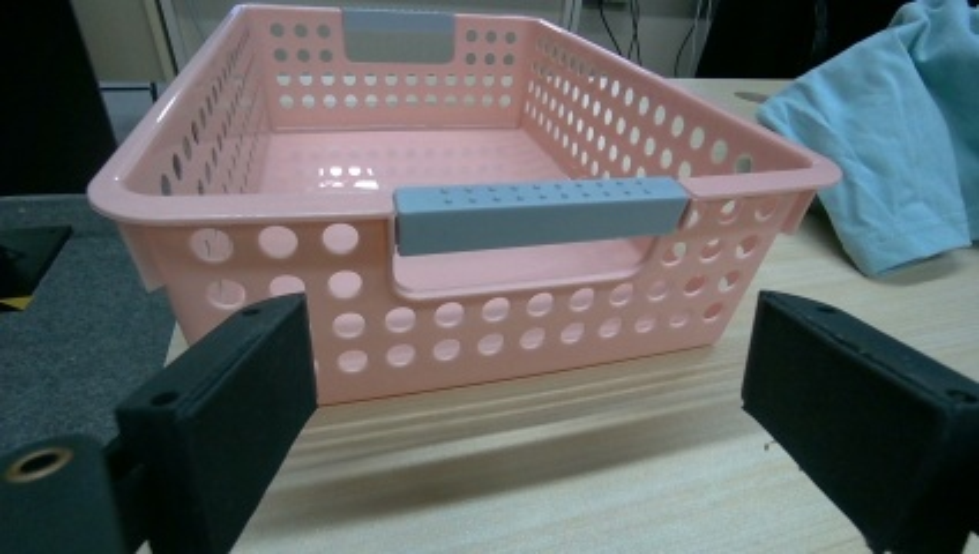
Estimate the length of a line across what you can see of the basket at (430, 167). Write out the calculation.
Real size ≈ 20.2 cm
Edge pixels: (91, 194), (794, 227)
Size in the image = √((794 - 91)² + (227 - 194)²) = 704 px
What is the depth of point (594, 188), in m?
0.131
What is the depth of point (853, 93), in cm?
30.4
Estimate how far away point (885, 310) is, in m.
0.240
